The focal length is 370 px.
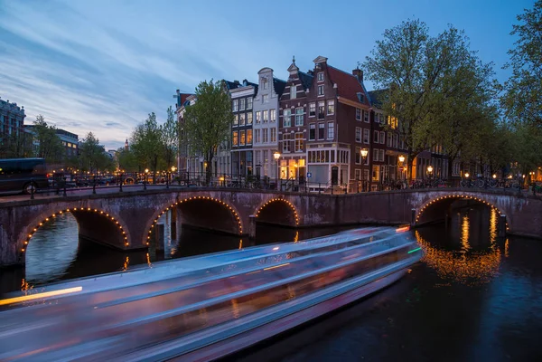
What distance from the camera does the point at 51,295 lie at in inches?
323

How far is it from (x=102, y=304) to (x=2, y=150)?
150ft

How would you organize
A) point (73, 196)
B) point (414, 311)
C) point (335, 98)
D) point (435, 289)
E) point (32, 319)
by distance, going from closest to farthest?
point (32, 319), point (414, 311), point (435, 289), point (73, 196), point (335, 98)

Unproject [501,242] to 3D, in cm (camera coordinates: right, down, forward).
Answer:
(1786, 472, 2847)

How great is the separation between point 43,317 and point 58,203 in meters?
14.4

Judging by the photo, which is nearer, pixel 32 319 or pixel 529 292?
pixel 32 319

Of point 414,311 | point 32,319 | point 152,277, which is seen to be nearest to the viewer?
point 32,319

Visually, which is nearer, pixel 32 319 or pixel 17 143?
pixel 32 319

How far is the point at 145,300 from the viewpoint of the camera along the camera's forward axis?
9297mm

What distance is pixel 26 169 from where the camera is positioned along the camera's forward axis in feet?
75.8

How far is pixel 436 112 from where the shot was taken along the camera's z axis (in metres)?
36.6

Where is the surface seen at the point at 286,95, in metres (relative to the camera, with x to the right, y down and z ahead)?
(2.10, -11.34, 48.84)

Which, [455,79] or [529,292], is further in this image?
[455,79]

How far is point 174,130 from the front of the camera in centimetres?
5775

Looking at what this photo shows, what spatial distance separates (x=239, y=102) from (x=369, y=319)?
44871 mm

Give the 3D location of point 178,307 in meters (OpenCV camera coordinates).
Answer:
(-2.44, 3.32, 9.69)

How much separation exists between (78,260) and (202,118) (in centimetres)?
2404

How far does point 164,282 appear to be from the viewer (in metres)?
9.98

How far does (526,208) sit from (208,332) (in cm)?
2946

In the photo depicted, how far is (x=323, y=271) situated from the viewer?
13953 millimetres

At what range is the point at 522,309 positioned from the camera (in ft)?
50.0

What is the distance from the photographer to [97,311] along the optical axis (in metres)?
8.38

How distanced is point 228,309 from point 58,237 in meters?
24.0
